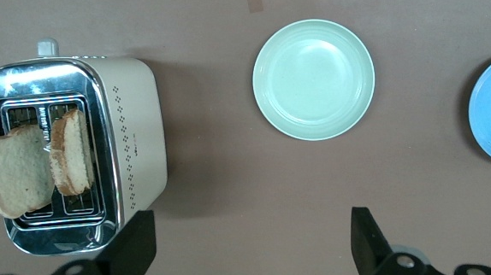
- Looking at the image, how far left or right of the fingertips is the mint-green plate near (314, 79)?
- Probably 73mm right.
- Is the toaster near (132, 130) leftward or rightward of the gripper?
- Left.
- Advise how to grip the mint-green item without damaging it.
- Grasp its rim gently
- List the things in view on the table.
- Toaster, two bread slices, mint-green plate, partly visible blue dish
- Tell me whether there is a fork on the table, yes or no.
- No
